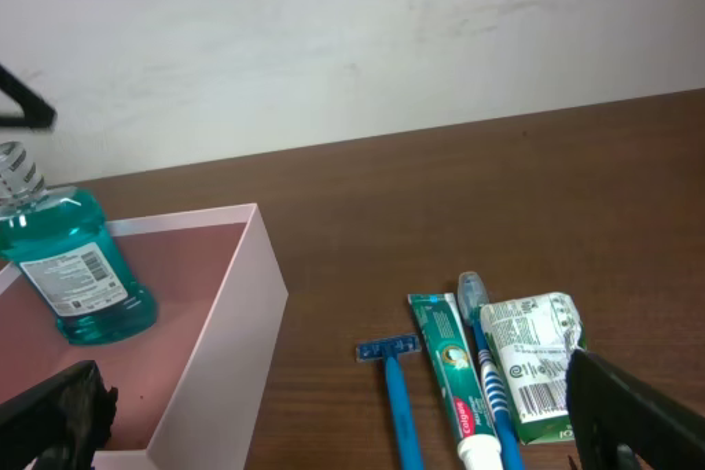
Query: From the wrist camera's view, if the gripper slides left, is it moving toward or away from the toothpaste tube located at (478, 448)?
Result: Away from.
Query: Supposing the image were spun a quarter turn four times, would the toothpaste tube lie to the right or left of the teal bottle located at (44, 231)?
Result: Right.
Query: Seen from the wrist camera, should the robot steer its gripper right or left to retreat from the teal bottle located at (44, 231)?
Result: Right.
